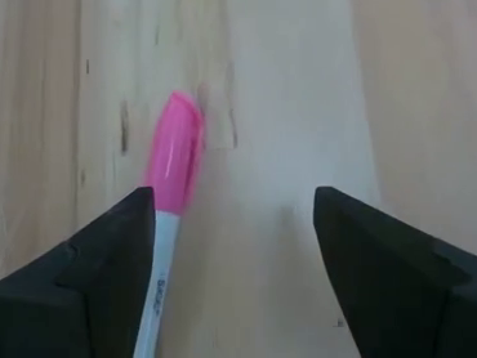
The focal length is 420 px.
(1) Say whether the pink marker is less than 1 centimetre from the pincer tips. (Y/N)
Solution: N.
